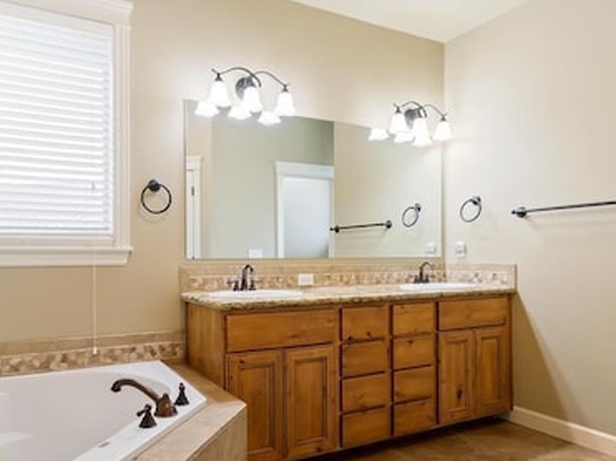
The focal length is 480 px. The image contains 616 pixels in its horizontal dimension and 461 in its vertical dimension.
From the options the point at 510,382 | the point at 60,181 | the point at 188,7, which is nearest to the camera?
the point at 60,181

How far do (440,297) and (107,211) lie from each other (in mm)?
1800

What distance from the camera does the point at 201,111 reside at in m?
2.52

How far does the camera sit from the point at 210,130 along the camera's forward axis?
2.56 m

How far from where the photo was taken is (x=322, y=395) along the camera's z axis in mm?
2244

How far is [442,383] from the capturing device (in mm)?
2665

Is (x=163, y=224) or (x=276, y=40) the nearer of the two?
(x=163, y=224)

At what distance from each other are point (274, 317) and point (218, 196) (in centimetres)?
79

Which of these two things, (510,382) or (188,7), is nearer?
(188,7)

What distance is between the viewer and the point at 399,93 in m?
3.36

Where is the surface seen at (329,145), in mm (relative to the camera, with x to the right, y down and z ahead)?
(116, -518, 3020)

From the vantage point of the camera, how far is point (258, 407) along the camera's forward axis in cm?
206

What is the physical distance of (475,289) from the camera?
286 cm

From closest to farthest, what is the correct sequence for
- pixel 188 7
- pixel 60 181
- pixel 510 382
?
pixel 60 181, pixel 188 7, pixel 510 382

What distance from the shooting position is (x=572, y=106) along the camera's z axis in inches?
110

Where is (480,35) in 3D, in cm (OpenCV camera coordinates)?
(109, -125, 332)

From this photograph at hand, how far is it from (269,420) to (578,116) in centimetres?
225

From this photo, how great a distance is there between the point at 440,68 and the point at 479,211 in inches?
41.8

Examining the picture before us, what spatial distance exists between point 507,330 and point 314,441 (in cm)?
146

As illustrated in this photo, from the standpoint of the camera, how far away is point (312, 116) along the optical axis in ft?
9.69

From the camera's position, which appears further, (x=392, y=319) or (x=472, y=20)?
(x=472, y=20)

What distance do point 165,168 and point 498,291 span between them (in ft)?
6.67

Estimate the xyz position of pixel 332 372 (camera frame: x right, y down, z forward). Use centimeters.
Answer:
(11, 68, 227)
